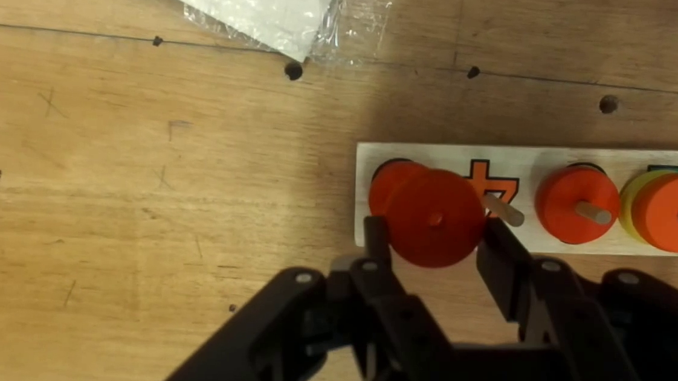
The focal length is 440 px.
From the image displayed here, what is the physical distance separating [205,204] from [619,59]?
0.22 meters

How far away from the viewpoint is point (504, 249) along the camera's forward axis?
0.462 ft

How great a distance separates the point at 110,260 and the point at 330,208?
125 mm

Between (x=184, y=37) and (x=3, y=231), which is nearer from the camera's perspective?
(x=184, y=37)

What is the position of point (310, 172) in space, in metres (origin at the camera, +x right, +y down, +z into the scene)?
(-0.015, -0.010, 0.232)

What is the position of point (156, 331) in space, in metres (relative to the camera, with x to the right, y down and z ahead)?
(-0.103, 0.080, 0.254)

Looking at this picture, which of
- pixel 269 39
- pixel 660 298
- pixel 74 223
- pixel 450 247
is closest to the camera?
pixel 660 298

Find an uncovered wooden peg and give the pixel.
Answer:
(505,210)

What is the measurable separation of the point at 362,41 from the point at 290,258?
0.12 meters

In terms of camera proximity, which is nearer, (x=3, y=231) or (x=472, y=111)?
(x=472, y=111)

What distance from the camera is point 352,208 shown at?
0.23 m

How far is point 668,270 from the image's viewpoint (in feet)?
0.76

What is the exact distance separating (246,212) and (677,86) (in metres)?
0.23

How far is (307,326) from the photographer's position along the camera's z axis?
0.11 meters

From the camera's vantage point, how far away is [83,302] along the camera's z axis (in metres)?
0.25

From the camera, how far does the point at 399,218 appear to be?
158 millimetres

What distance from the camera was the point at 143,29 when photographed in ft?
0.73

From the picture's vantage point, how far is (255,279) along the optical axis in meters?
0.24
